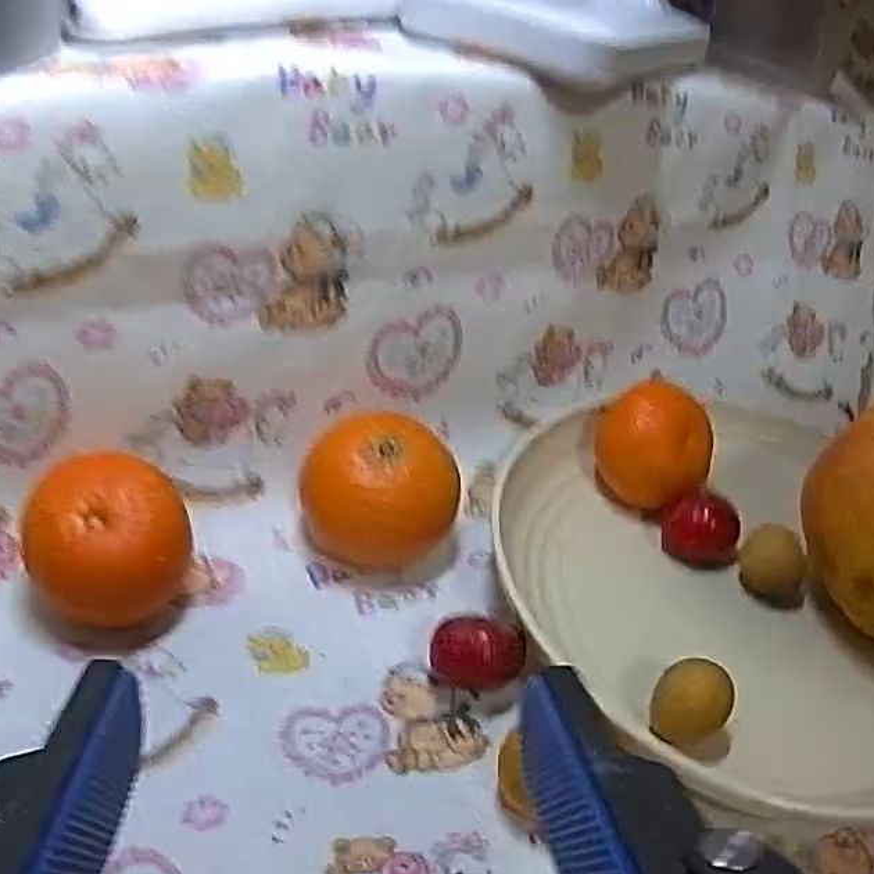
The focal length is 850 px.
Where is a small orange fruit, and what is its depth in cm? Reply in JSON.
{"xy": [107, 519], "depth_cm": 22.6}
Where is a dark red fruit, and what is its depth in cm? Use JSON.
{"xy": [701, 526], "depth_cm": 26.4}
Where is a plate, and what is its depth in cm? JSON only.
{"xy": [840, 726], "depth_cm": 21.5}
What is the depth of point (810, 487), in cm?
24.0
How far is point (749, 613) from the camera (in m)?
0.25
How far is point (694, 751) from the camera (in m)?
0.21
